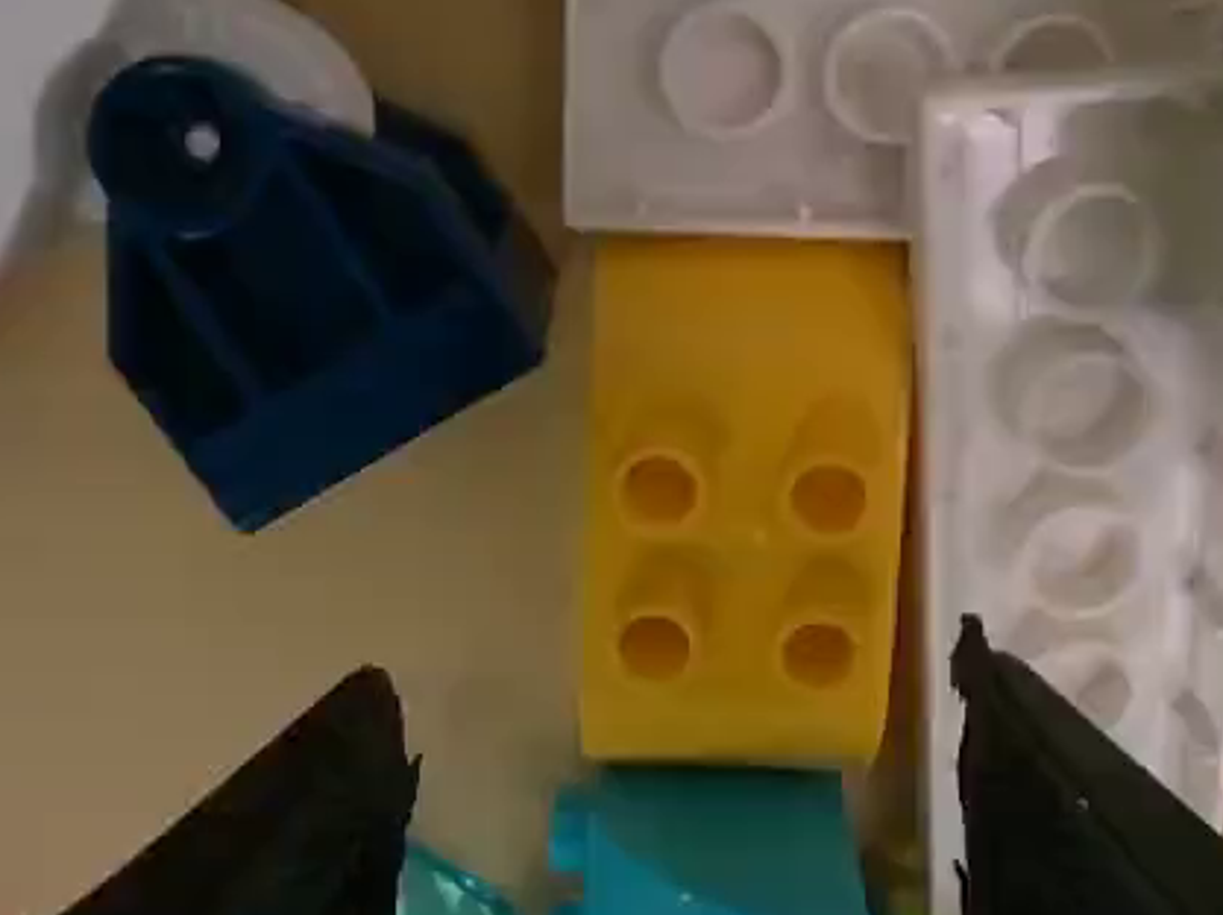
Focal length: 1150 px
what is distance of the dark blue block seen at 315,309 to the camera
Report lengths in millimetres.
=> 98 millimetres.
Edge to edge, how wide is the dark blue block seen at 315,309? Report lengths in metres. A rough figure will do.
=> Around 0.03 metres across.
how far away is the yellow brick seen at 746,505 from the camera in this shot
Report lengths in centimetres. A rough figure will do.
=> Approximately 11 centimetres.
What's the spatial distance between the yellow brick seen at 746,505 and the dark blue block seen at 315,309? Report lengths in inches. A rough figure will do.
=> It's about 2 inches.
